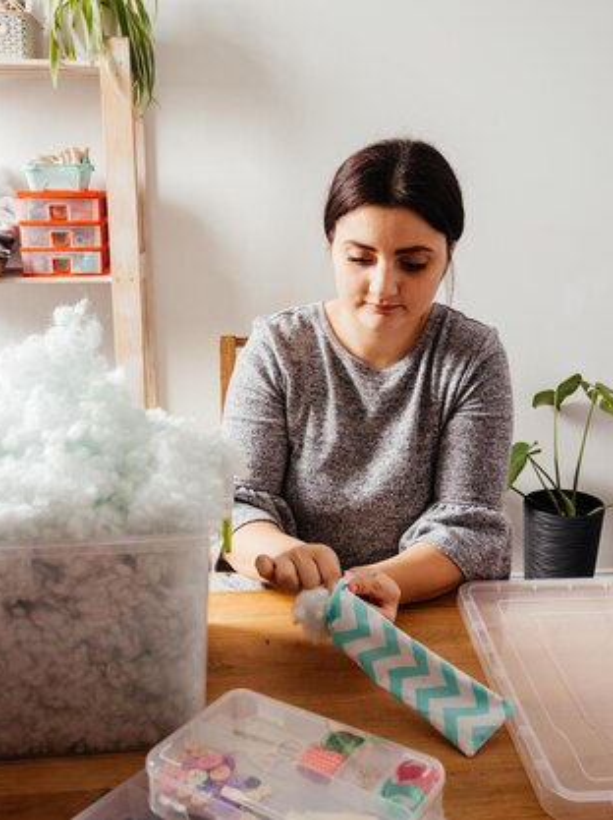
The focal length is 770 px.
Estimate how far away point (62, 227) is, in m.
1.93
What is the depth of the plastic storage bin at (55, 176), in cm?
194.8
